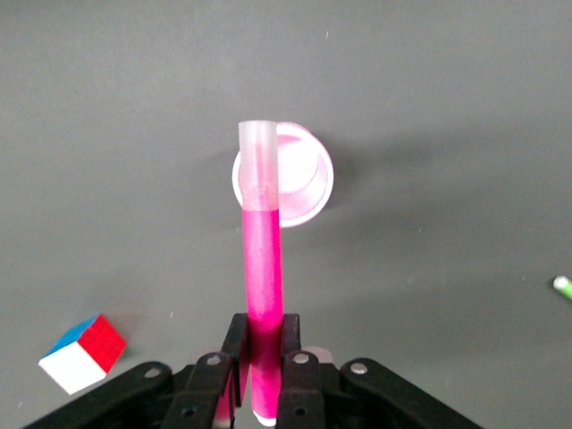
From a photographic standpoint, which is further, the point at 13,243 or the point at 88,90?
the point at 13,243

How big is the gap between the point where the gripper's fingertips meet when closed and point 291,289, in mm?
295

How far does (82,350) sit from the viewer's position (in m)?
0.419

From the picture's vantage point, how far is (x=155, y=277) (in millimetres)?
452

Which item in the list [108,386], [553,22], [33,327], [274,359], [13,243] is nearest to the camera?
[108,386]

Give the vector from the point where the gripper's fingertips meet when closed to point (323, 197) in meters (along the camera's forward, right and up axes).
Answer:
(0.151, 0.042, 0.081)

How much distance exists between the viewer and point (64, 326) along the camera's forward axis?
18.78 inches

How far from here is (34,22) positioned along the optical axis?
35.4cm

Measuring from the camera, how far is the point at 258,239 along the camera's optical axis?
140 millimetres

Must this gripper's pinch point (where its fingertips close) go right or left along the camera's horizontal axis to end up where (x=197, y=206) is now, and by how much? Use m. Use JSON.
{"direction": "left", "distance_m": 0.100}

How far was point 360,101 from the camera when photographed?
37.9 centimetres

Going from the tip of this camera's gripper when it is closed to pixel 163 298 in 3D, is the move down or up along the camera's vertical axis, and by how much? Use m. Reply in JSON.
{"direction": "down", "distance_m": 0.046}

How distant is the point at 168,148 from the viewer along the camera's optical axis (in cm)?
39.6

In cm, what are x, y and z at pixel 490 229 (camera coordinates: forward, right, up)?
(42.8, 25.1, -1.4)

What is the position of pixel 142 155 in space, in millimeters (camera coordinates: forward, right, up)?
(399, -169, 72)

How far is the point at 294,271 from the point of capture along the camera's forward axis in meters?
0.448

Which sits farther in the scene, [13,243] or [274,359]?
[13,243]

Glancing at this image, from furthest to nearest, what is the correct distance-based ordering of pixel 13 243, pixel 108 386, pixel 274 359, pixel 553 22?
1. pixel 13 243
2. pixel 553 22
3. pixel 274 359
4. pixel 108 386

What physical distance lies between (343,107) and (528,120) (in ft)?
0.687

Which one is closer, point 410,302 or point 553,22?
point 553,22

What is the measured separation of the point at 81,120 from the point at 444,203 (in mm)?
432

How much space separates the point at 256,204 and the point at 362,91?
28.8cm

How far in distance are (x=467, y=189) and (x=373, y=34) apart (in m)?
0.208

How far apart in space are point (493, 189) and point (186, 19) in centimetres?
39.4

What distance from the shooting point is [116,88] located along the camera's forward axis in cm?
37.5

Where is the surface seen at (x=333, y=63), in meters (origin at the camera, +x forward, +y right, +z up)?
(0.366, 0.048, 0.165)

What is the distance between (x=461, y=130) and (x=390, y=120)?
0.273ft
